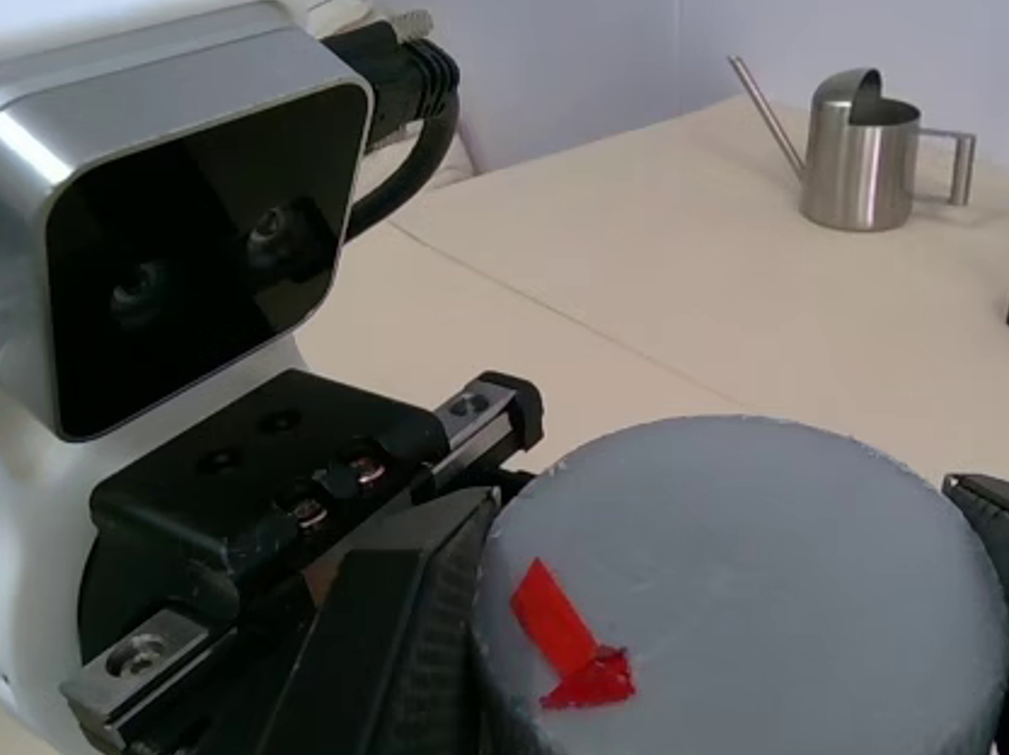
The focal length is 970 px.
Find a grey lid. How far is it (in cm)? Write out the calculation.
Location: (799, 598)
Endpoints: (477, 647), (1007, 647)
Size in the image = 1007 - 477 = 530 px
True size: about 4.6 cm
Distance = focal length * true size / size in the image = 970 * 4.6 / 530 = 8.4 cm
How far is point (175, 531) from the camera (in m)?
0.118
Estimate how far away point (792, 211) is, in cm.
68.6
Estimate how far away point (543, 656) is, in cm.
8.3
